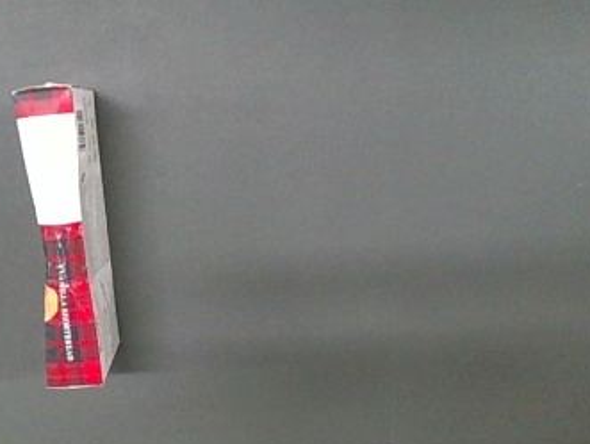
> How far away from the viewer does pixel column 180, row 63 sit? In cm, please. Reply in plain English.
The scene depth at pixel column 180, row 63 is 50.7 cm.
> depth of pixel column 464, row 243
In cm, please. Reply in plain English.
Pixel column 464, row 243 lies at roughly 55.8 cm from the camera.
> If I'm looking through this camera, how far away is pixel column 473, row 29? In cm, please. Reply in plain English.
Along the camera's viewing axis, pixel column 473, row 29 is 53.1 cm out.
